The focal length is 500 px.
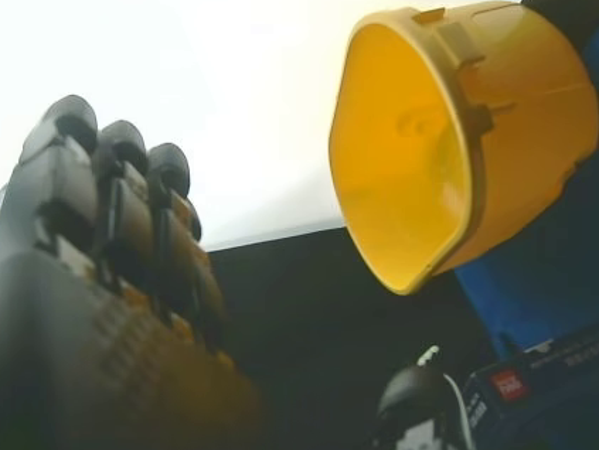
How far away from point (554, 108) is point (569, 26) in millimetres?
84

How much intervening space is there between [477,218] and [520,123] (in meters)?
0.062

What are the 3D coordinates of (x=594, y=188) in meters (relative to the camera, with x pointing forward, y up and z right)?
(0.363, 0.026, 0.213)

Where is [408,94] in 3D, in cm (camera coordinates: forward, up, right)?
(43.3, 11.3, 9.3)

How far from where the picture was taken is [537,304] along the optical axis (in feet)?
1.508

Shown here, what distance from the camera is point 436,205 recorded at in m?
0.483

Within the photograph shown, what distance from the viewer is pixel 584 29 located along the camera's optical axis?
34.2 cm

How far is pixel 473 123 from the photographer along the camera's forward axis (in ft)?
0.925

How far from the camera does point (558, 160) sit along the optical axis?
32.4cm

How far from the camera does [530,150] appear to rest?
0.307 m

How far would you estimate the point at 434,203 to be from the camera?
485 millimetres

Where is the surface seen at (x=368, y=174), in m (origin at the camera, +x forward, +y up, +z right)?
(0.495, 0.049, 0.067)

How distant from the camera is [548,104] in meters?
0.310

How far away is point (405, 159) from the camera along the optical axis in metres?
0.485
